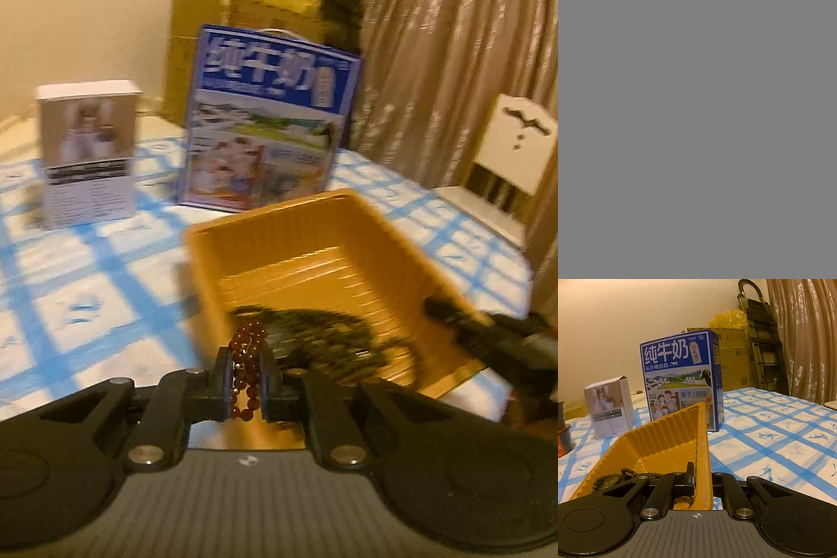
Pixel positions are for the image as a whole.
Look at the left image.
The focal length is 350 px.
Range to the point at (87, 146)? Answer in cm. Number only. 36
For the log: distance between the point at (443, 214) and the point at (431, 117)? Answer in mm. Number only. 998
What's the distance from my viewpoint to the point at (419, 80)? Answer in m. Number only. 1.48
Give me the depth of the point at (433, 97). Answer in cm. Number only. 143
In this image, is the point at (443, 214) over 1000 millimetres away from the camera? no
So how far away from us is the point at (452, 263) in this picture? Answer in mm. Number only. 571
